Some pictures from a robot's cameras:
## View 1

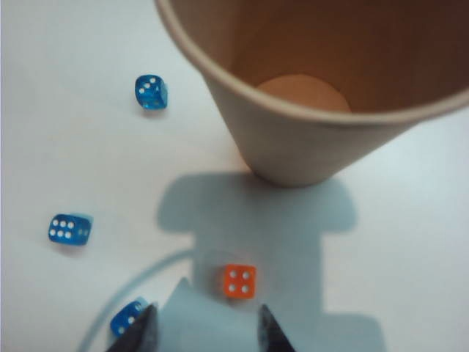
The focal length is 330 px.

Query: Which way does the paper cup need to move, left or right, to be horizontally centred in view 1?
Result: left
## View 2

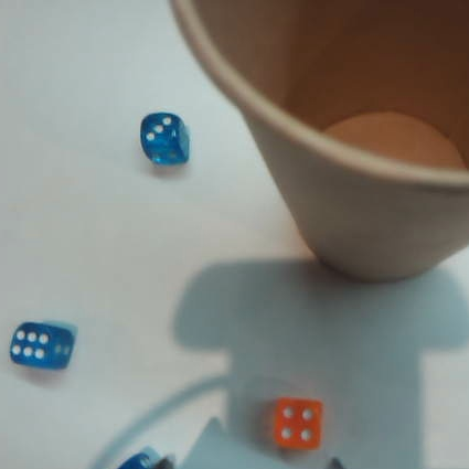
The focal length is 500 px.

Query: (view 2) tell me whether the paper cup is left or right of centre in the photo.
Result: right
